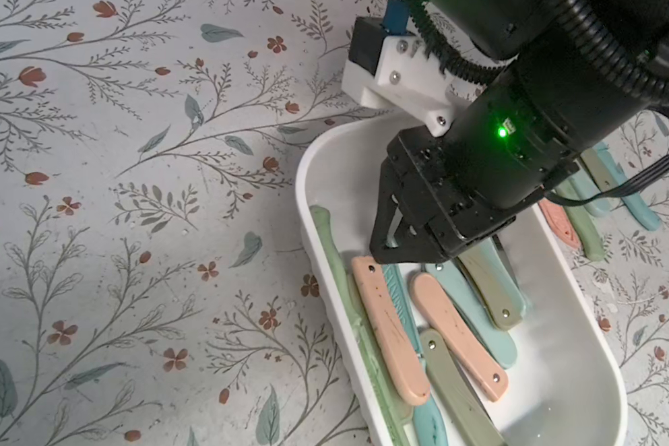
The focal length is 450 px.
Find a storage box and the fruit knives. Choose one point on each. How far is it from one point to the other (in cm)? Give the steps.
Storage box: pixel (548, 419), depth ~ 32.3 cm
Fruit knives: pixel (388, 327), depth ~ 30.2 cm
Difference in the image plane ~ 13.1 cm
Depth difference = 32.3 - 30.2 = 2.1 cm
Distance = sqrt(difference in the image plane**2 + depth difference**2) = sqrt(13.1**2 + 2.1**2) = 13.3 cm
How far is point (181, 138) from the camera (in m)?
0.328
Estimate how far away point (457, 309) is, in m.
0.344
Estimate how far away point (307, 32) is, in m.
0.403
